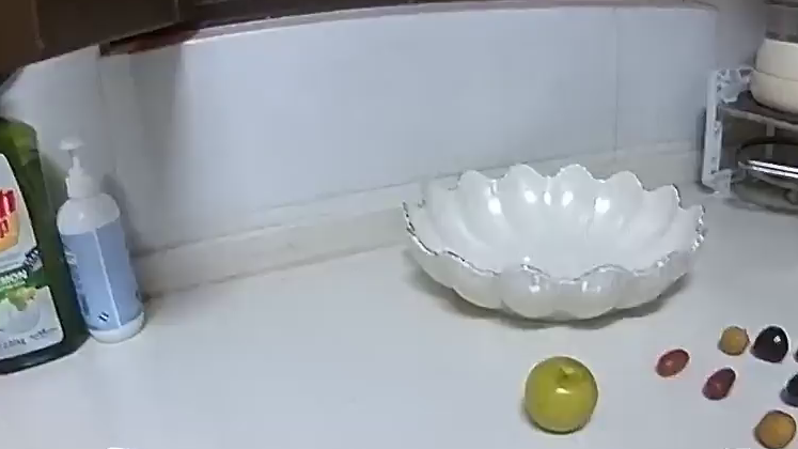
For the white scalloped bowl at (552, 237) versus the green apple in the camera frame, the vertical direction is up.
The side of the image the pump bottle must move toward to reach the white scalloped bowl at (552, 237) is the right.
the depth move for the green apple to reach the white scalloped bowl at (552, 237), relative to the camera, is farther
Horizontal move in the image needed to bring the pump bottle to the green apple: right.
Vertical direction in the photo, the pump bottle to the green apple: down.
